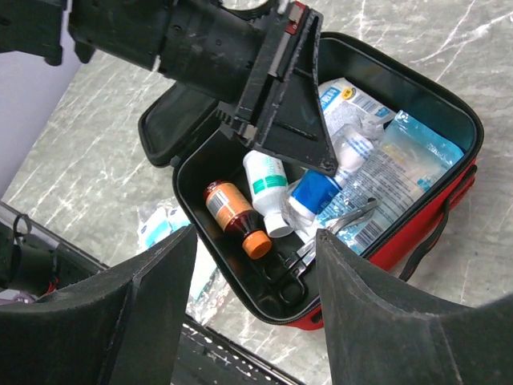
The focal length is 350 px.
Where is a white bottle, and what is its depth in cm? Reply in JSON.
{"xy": [266, 176], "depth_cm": 38.3}
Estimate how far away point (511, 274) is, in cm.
30.3
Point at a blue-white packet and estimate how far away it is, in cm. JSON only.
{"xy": [414, 156], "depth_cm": 35.4}
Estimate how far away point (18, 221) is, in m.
0.63
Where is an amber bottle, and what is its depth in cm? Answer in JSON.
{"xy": [238, 218], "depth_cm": 38.2}
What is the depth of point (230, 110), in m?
0.25
